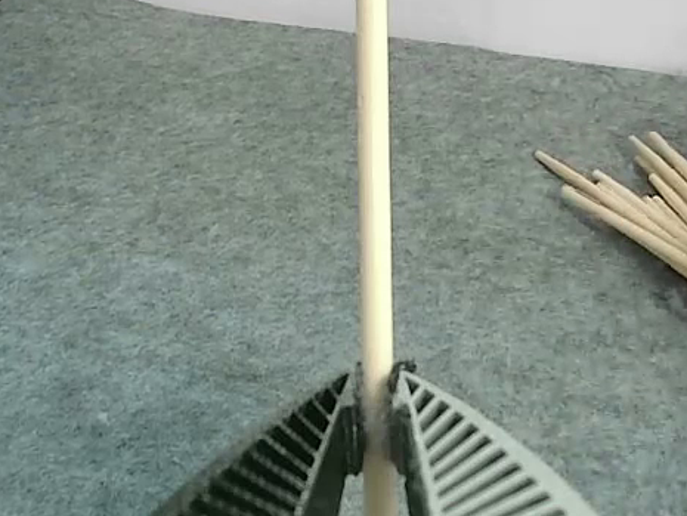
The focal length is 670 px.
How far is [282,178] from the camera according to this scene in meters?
0.370

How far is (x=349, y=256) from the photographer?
1.059ft

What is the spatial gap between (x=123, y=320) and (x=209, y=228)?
0.217 feet

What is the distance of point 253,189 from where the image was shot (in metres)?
0.364

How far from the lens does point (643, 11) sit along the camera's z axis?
0.416 meters

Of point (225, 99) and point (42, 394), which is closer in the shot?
point (42, 394)

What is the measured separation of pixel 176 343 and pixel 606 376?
0.180 meters

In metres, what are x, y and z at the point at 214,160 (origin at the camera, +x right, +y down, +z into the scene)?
(-0.072, -0.055, 0.387)

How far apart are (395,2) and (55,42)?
0.243 meters

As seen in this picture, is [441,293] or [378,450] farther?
[441,293]

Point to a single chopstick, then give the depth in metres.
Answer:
(371, 153), 0.133 metres

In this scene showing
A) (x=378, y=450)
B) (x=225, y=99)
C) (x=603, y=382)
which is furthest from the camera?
(x=225, y=99)

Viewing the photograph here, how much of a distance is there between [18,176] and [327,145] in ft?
0.562

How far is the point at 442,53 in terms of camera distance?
1.507ft

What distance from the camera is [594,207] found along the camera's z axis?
0.332 m

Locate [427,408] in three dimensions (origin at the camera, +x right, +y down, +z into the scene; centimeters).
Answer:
(1.5, 2.7, 11.7)

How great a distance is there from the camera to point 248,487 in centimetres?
9.8

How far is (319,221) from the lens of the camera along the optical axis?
13.50 inches
